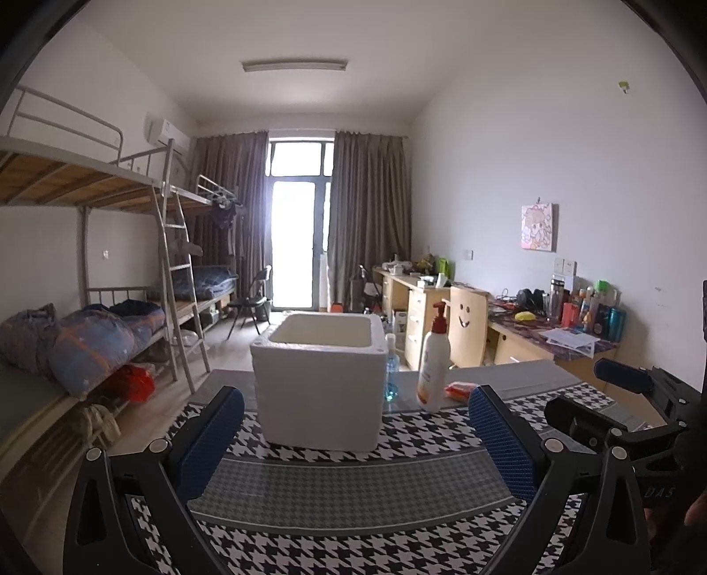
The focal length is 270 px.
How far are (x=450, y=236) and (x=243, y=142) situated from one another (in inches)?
124.84

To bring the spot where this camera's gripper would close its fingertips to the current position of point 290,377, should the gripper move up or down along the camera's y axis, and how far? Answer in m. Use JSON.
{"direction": "down", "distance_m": 0.051}

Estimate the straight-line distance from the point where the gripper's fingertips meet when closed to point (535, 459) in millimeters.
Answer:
90

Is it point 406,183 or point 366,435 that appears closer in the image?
point 366,435

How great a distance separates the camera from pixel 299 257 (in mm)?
3874

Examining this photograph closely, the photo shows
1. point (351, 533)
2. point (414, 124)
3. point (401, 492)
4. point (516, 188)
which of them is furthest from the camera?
point (414, 124)

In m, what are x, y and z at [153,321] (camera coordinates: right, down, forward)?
(-1.326, 0.090, 1.428)

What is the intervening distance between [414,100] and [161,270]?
3525mm

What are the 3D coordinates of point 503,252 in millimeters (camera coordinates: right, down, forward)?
(1091, -408, 1776)

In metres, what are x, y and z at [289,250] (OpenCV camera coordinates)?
(-0.960, -0.842, 3.831)

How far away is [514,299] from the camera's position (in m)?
1.50

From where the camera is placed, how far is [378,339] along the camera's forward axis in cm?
36.1

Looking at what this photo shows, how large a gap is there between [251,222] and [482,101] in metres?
3.17

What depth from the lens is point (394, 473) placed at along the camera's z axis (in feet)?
1.01

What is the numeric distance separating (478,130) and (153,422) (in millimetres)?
3297

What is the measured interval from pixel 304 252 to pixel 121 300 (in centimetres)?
259.0

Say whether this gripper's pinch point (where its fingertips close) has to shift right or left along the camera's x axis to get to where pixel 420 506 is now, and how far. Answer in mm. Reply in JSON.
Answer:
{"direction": "right", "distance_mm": 76}

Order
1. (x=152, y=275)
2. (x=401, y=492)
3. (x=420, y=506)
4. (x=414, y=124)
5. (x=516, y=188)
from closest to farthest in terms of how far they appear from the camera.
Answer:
(x=420, y=506)
(x=401, y=492)
(x=516, y=188)
(x=152, y=275)
(x=414, y=124)

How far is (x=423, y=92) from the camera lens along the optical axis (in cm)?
258.0

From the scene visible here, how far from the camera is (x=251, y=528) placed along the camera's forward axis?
0.20 m

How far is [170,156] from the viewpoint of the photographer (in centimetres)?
140.7

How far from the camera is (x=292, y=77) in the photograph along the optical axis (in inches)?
90.86

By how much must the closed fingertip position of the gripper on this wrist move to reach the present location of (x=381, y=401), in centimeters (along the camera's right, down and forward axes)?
(3.3, 8.3, 20.0)

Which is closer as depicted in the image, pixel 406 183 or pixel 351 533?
pixel 351 533

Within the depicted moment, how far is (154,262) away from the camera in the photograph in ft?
8.86

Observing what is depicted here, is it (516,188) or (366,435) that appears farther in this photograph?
(516,188)

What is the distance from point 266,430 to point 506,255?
1.93 metres
